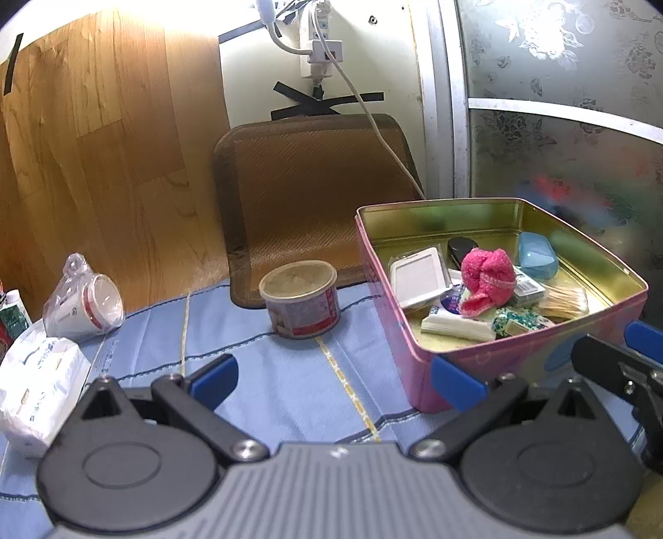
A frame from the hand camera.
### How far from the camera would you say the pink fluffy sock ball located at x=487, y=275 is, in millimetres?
~284 millimetres

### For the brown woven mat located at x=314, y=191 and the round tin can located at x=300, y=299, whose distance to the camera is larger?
the brown woven mat

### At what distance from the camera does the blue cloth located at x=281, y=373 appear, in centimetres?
~28.8 centimetres

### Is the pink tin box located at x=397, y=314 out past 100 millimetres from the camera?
yes

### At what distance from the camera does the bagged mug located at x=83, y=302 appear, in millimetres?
~349 millimetres

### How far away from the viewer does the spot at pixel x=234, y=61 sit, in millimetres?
~394 millimetres

